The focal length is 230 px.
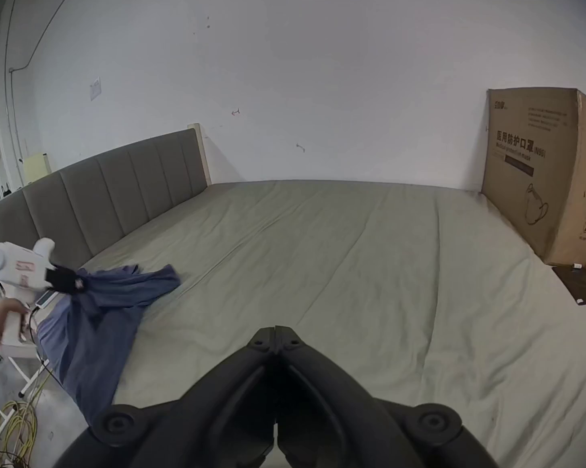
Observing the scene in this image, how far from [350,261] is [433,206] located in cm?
48.4

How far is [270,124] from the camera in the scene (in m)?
1.061

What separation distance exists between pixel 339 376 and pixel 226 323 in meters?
0.354

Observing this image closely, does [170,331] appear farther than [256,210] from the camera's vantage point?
No

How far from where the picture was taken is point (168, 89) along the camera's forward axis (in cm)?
108.3

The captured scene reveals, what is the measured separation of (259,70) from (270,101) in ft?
0.573

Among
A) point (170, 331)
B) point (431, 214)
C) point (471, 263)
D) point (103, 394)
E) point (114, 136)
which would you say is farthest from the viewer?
point (114, 136)

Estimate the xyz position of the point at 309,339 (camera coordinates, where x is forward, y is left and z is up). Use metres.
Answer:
(0.338, -0.028, -0.166)

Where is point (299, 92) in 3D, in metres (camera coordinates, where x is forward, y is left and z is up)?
(0.940, -0.044, 0.663)

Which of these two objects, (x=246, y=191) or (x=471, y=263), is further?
(x=246, y=191)

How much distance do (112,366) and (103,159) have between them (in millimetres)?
762

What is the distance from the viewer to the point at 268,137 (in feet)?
3.607

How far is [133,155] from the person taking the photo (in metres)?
0.771

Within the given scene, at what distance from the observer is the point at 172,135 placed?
3.190 feet

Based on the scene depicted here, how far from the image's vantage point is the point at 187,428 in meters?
0.041

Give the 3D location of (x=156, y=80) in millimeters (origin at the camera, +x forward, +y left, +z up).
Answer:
(1067, 852, 998)

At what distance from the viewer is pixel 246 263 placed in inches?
21.14

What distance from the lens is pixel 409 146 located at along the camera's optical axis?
3.009 ft

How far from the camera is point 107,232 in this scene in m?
0.688

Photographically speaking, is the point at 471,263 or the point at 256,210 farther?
the point at 256,210

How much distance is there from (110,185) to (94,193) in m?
0.081

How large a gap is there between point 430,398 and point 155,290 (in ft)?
1.823

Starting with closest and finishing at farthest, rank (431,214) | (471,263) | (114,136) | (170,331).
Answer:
(170,331), (471,263), (431,214), (114,136)
